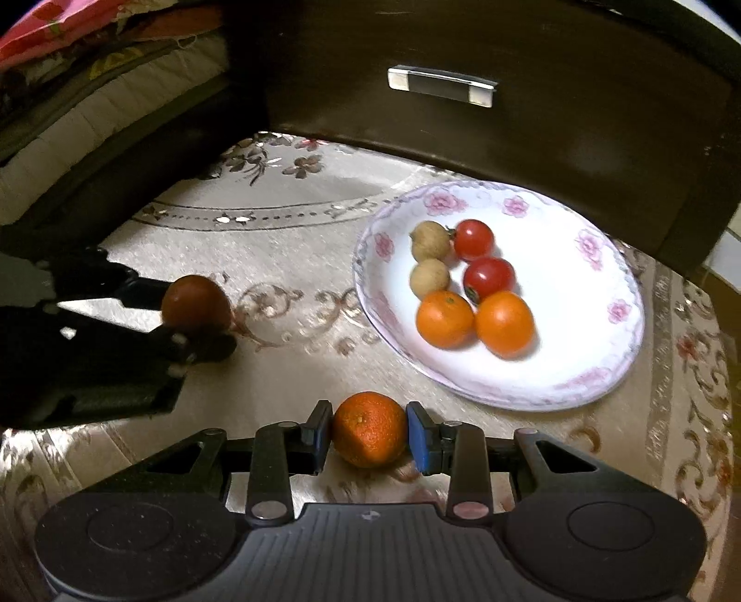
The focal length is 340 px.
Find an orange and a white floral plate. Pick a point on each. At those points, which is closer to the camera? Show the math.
Orange: at (369, 429), depth ≈ 12.3 cm
White floral plate: at (579, 380), depth ≈ 15.2 cm
Comparison: 12.3 < 15.2
Closer to the camera: orange
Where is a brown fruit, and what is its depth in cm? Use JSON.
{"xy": [196, 304], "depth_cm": 15.8}
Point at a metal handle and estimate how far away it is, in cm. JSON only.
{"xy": [442, 86], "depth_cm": 21.8}
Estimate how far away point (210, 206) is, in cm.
28.9
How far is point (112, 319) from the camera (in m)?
0.212
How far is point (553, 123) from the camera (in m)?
0.207
